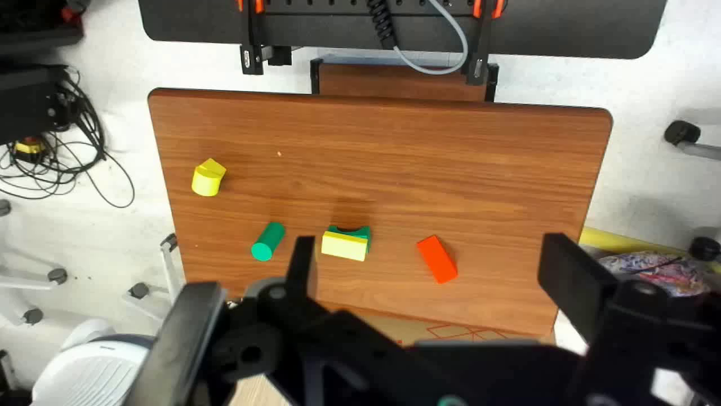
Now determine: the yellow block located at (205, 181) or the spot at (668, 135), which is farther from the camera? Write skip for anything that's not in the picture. The spot at (668, 135).
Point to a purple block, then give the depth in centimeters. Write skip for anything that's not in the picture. skip
